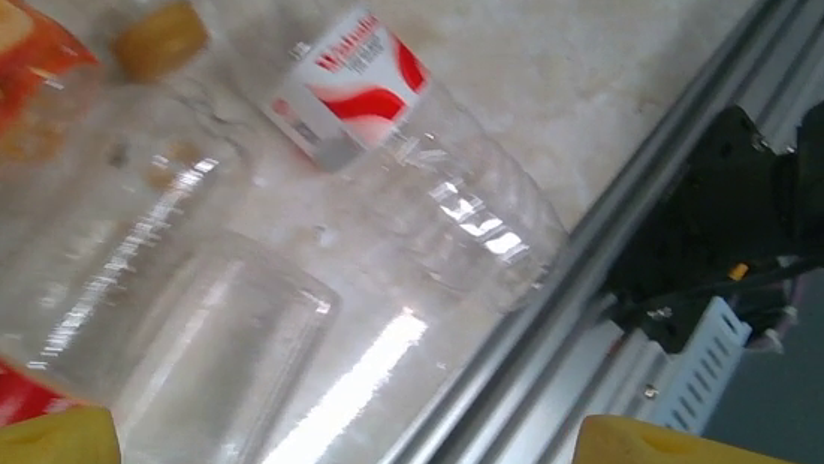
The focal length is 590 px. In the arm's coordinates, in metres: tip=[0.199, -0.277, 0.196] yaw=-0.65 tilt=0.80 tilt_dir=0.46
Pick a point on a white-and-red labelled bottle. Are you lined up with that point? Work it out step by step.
White-and-red labelled bottle: pixel (346, 87)
Going straight down, the gripper lands at: (196, 399)
Offset right in the image: about 0.051 m
Offset up in the image: about 0.124 m
Image right, in the arm's axes = (cos(yaw), sin(yaw)) = (cos(-0.65), sin(-0.65)) = (0.796, -0.605)
Image up, in the arm's axes = (-sin(yaw), cos(yaw)) = (0.605, 0.796)
Move = offset right * image right + offset up * image up = 0.051 * (0.796, -0.605) + 0.124 * (0.605, 0.796) = (0.116, 0.068) m
Target = tip + move = (0.199, -0.277) + (0.116, 0.068) = (0.315, -0.209) m
Length of the move = sqrt(0.116^2 + 0.068^2) = 0.134 m
Lined up (within 0.02 m)? 0.134 >= 0.02, so no
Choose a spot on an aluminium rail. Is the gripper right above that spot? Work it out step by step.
Aluminium rail: pixel (518, 400)
Going straight down, the gripper lands at: (196, 399)
Offset right in the image: about 0.186 m
Offset up in the image: about -0.005 m
Image right, in the arm's axes = (cos(yaw), sin(yaw)) = (cos(-0.65), sin(-0.65)) = (0.796, -0.605)
Image up, in the arm's axes = (-sin(yaw), cos(yaw)) = (0.605, 0.796)
Move = offset right * image right + offset up * image up = 0.186 * (0.796, -0.605) + (-0.005) * (0.605, 0.796) = (0.145, -0.117) m
Target = tip + move = (0.199, -0.277) + (0.145, -0.117) = (0.344, -0.394) m
Length of the move = sqrt(0.145^2 + (-0.117)^2) = 0.186 m
Lined up (within 0.02 m)? 0.186 >= 0.02, so no
